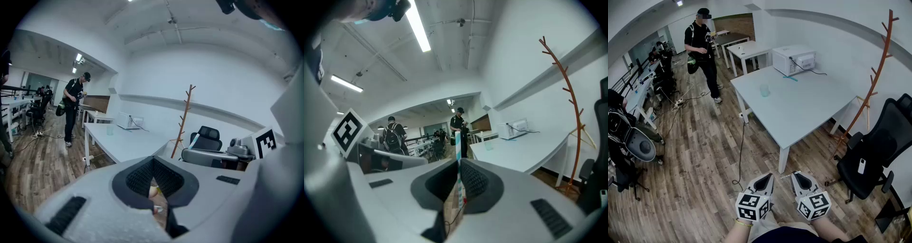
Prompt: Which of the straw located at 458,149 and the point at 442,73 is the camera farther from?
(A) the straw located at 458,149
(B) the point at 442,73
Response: B

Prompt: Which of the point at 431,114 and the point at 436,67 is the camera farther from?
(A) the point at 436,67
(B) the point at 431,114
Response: B

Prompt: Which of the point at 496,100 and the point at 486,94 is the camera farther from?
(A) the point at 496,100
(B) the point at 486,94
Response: B

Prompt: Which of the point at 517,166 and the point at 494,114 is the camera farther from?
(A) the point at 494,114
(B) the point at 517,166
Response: A

